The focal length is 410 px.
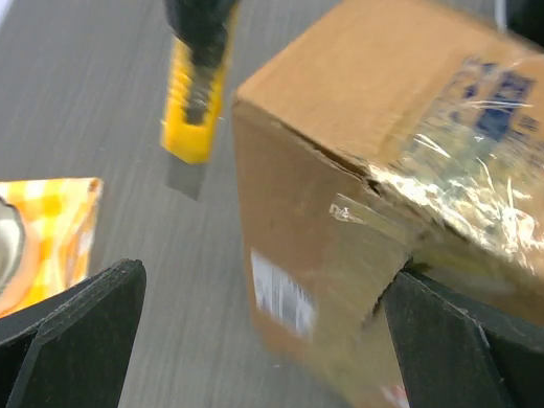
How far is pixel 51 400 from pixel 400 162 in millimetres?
106

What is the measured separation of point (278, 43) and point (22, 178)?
361mm

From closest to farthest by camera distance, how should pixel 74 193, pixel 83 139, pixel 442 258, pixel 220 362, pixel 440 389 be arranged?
pixel 440 389 < pixel 442 258 < pixel 220 362 < pixel 74 193 < pixel 83 139

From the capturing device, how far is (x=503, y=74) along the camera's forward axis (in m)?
0.144

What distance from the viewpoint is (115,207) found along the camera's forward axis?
464 mm

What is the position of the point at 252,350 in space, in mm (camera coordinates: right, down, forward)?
(-18, 134, 369)

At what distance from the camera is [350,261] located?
151mm

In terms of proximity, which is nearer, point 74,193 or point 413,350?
point 413,350

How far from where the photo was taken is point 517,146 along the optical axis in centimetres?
12.7

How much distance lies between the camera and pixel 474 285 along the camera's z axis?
11.8cm

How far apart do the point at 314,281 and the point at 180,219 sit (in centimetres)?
28.2

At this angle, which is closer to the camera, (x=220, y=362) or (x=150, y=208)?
(x=220, y=362)

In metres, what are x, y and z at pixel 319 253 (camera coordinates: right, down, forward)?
(0.019, 0.020, 0.163)

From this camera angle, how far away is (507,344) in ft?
0.239

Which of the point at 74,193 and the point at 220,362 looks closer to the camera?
the point at 220,362

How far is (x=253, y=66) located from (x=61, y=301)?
1.477 ft

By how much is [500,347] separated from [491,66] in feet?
0.361

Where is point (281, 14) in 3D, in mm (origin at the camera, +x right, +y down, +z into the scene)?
(13, -242, 532)

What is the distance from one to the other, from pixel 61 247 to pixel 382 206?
1.308ft

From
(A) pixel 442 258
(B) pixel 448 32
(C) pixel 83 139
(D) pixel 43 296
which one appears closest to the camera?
(A) pixel 442 258

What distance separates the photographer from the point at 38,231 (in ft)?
1.504

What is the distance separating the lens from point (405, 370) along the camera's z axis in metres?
0.124

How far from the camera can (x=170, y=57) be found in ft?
1.782
